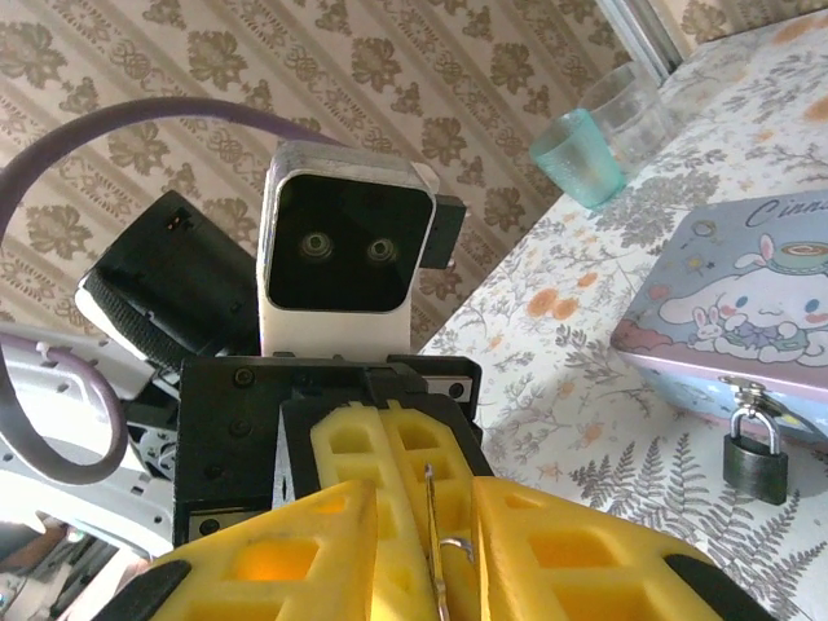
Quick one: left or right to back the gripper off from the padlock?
left
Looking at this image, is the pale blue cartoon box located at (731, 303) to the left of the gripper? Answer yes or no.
No
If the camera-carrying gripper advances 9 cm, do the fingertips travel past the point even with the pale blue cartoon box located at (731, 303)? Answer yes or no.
No
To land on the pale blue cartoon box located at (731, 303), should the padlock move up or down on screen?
up
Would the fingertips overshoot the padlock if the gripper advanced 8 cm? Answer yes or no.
No
